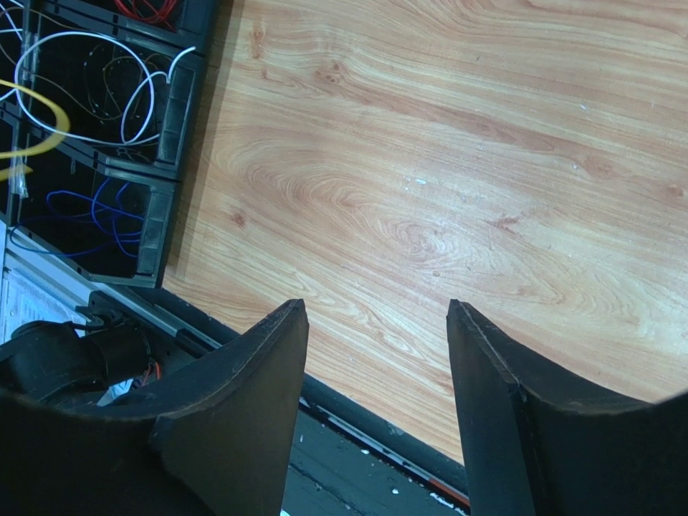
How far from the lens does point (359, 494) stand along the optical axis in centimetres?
44.0

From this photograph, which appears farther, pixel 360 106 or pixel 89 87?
pixel 89 87

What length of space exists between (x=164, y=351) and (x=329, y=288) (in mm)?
241

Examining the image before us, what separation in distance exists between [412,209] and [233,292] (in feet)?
0.72

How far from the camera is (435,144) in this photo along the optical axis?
1.182ft

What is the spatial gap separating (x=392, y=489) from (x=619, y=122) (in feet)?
1.17

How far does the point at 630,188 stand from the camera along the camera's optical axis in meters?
0.29

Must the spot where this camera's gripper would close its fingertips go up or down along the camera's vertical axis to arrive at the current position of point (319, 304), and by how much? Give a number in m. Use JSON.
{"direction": "down", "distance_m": 0.027}

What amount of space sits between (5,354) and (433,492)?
41.2 cm

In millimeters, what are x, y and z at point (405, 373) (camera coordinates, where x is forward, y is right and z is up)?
(401, 55, -101)

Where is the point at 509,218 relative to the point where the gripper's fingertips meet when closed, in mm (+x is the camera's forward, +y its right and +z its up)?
(189, 115, 47)

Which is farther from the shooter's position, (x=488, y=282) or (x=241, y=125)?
(x=241, y=125)

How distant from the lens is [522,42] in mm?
318

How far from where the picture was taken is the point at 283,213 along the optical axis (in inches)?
17.55

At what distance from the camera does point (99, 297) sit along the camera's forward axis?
599 millimetres

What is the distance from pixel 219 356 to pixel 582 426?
7.2 centimetres

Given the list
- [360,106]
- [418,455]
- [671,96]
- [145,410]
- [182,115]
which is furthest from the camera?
[182,115]

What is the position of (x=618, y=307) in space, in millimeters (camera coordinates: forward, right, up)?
(308, 191, -35)

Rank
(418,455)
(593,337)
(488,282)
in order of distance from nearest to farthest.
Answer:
(593,337) → (488,282) → (418,455)

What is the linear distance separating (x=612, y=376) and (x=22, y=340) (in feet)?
1.68

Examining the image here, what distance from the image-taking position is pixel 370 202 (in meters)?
0.40

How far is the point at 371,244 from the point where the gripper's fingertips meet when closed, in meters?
0.26

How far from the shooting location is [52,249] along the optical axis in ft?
1.66

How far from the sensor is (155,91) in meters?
0.51

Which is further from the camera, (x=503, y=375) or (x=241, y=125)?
(x=241, y=125)

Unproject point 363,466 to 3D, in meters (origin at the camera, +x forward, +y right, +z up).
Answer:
(0.434, 0.019, -0.197)

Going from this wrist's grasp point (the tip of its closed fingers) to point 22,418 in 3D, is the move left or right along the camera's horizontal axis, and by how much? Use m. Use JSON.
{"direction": "left", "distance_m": 0.035}
